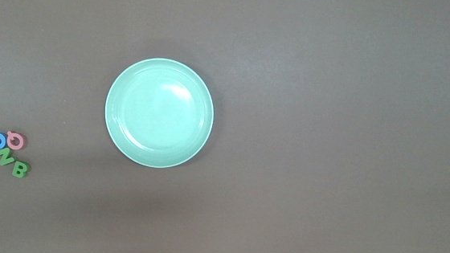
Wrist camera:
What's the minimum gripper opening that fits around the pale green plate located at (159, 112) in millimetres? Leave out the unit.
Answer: 197
